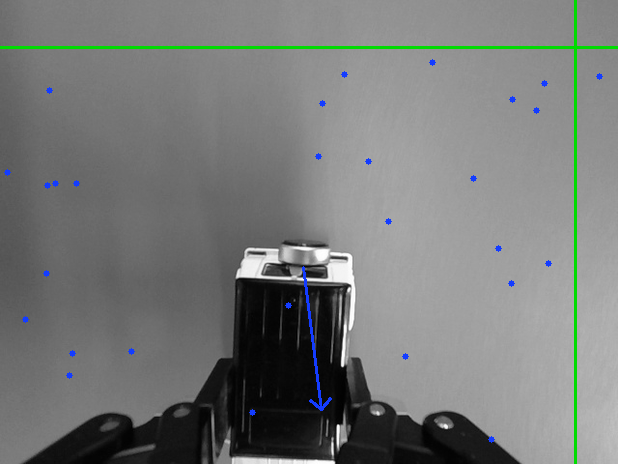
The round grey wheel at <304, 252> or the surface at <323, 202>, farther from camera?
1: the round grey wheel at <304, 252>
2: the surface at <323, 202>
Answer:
2
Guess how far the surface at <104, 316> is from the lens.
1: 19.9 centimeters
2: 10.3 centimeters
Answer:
1
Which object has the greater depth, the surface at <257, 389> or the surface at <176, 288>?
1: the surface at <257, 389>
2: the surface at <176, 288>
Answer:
2
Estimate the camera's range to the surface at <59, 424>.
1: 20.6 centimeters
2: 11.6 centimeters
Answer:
1
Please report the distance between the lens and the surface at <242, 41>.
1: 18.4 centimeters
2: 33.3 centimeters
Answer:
1
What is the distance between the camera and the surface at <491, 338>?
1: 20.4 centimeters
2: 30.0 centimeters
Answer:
1
